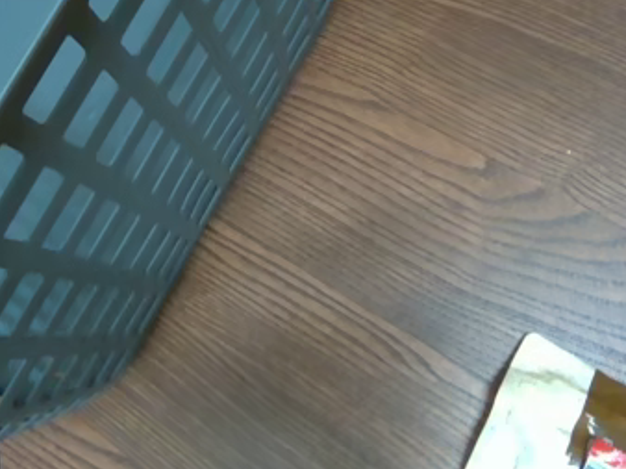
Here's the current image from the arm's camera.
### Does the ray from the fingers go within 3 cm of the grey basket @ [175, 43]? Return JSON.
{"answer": false}

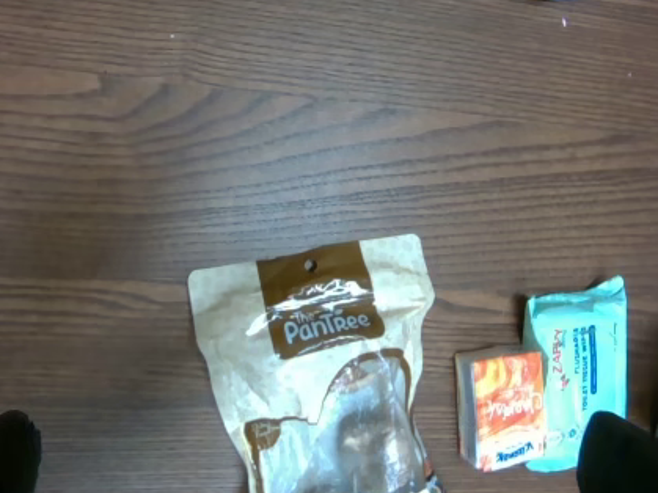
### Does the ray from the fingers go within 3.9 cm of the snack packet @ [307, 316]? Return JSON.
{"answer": false}

